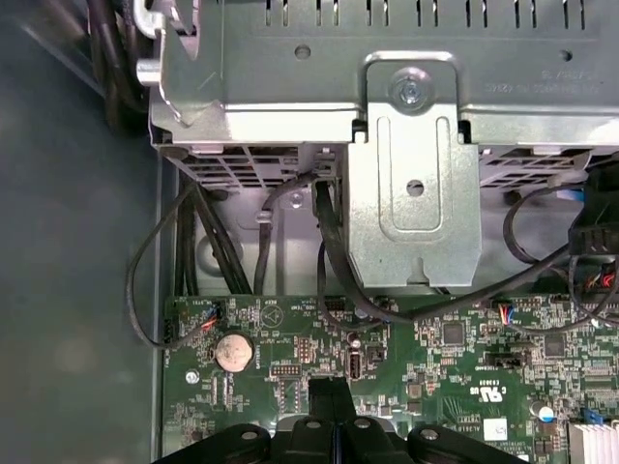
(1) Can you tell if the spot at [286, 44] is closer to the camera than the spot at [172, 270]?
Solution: yes
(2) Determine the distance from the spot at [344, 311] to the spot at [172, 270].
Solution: As the crow flies, the spot at [344, 311] to the spot at [172, 270] is 10.5 cm.
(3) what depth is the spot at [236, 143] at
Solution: The z-distance from the camera to the spot at [236, 143] is 14.3 cm.
